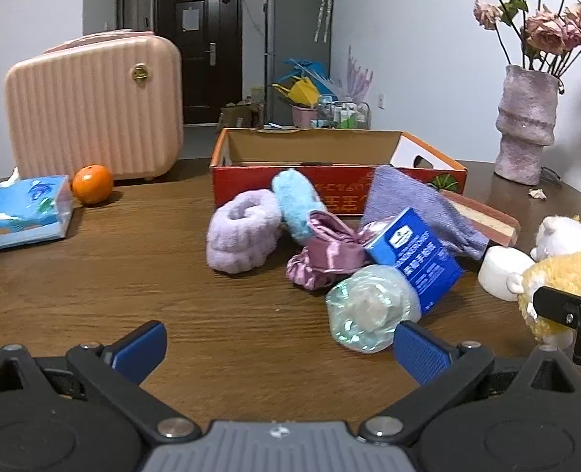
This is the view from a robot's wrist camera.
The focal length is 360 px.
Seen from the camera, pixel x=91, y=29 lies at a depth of 2.12m.
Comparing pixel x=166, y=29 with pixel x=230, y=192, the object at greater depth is pixel x=166, y=29.
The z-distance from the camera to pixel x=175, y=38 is 3.96m.
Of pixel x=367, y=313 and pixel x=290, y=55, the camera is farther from pixel x=290, y=55.
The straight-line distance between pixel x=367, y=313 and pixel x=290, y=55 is 2.98m.
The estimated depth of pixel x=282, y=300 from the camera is 0.30m.
